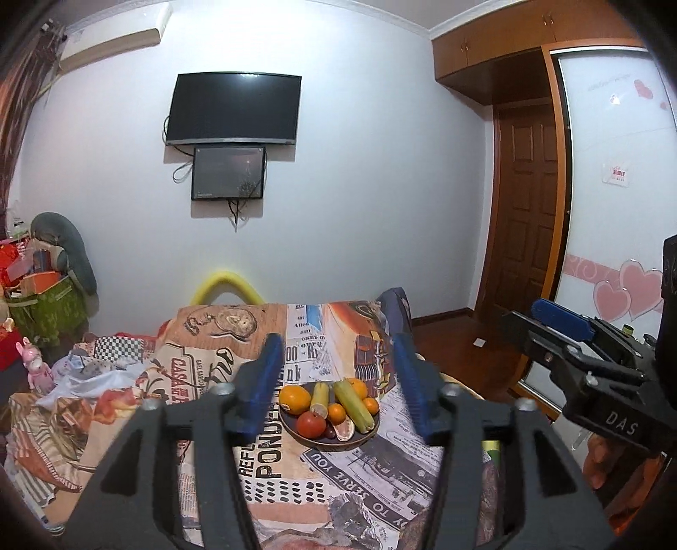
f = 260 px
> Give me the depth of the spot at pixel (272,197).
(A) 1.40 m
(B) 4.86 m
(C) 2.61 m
A
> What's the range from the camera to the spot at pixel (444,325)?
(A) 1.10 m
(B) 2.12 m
B
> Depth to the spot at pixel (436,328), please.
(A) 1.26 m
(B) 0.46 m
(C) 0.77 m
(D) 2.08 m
D
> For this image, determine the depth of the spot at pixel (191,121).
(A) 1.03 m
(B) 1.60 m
A
